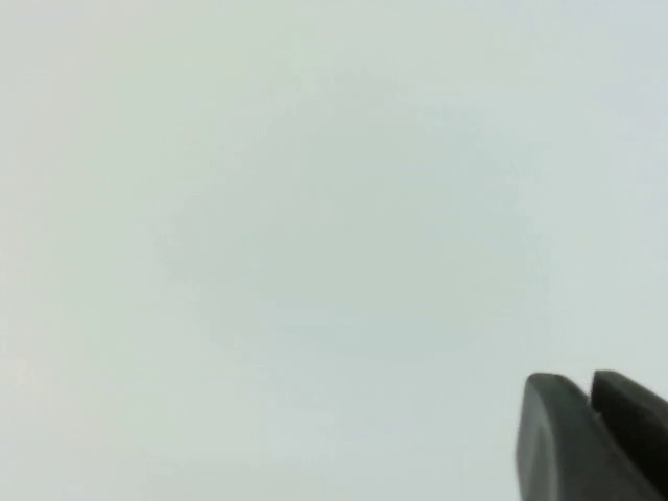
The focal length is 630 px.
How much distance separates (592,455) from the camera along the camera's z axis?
0.08 m

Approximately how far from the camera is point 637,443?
0.09 m

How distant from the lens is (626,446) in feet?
0.31

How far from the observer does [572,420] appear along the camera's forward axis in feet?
0.30

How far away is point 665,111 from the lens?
346 mm

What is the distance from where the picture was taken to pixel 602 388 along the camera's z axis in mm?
104

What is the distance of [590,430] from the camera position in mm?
88
